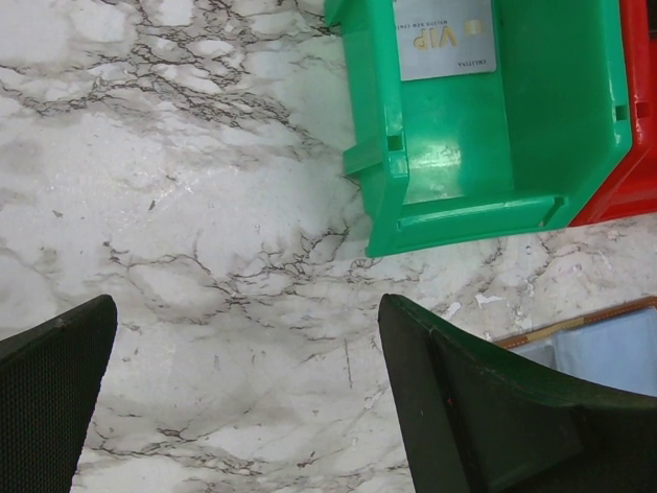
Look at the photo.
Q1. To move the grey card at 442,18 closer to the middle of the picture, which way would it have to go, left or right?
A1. left

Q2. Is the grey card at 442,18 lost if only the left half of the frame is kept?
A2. yes

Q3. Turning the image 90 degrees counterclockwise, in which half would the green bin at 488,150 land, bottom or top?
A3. top

